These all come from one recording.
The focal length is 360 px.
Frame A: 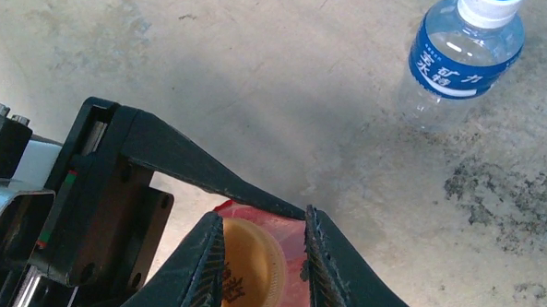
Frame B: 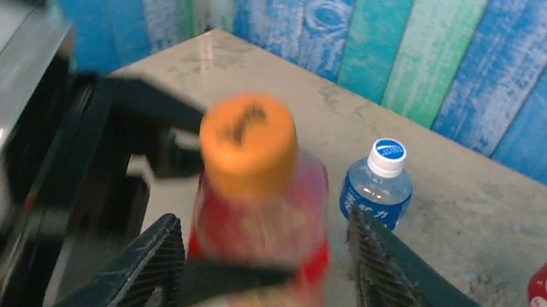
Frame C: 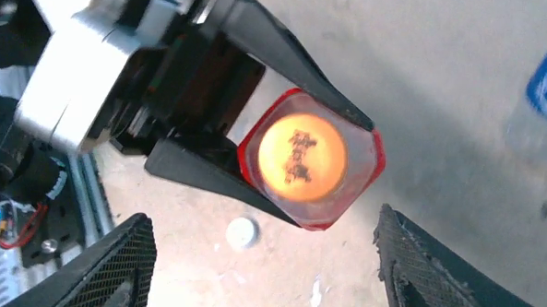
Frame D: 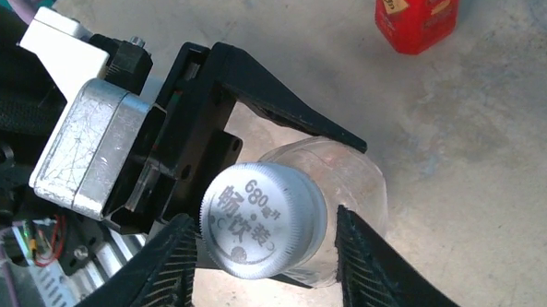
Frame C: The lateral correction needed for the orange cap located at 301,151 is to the right.
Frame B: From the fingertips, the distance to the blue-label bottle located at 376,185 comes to 25.9 centimetres.
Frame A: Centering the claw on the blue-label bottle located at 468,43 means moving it 12.6 centimetres right and 0.5 centimetres up.
